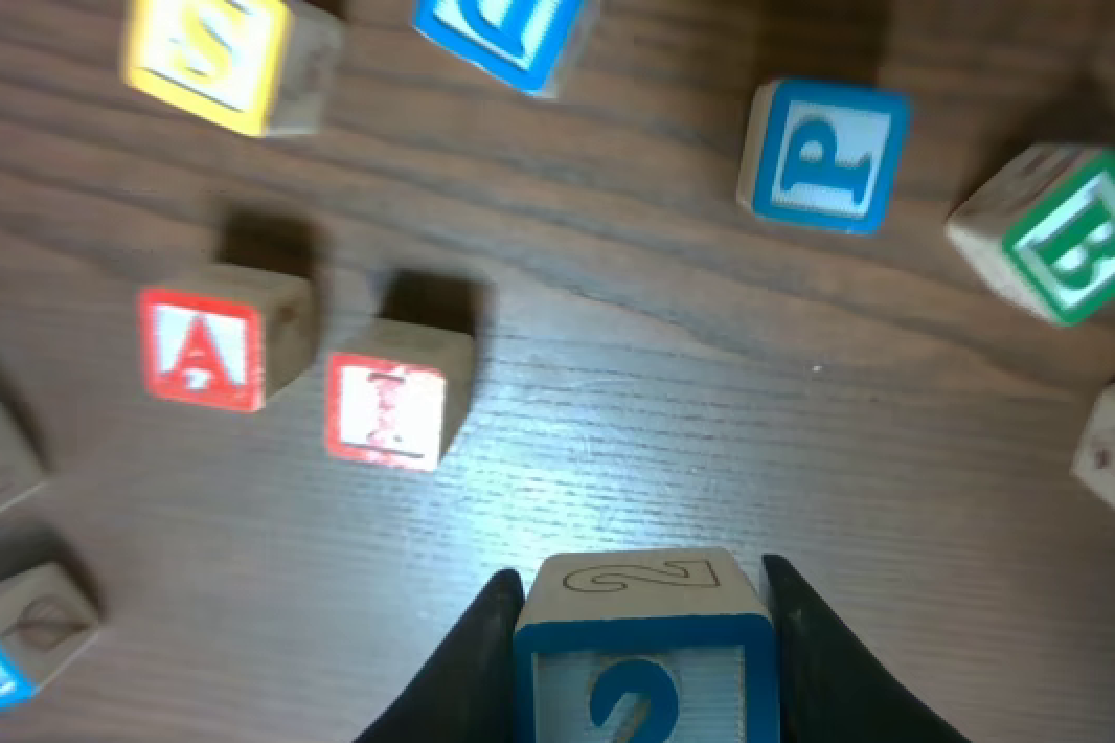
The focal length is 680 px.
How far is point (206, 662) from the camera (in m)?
0.243
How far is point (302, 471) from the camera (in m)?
0.214
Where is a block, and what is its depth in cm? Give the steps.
Pixel: (645, 647)
Edge pixels: (515, 650), (775, 650)
Span in the image = 775 − 515 = 260 px
Real span ≈ 2.9 cm
Depth = focal length × real span / span in the image = 680 × 2.9 / 260 = 7.6 cm
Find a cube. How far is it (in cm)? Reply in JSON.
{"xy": [231, 59], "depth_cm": 14.5}
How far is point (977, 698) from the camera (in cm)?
23.7
